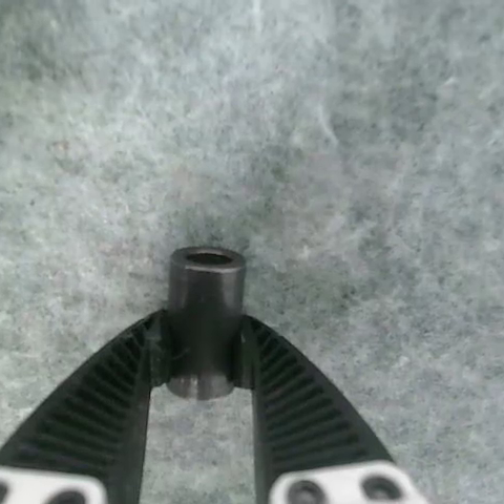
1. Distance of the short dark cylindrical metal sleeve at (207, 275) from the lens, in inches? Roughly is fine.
4 inches
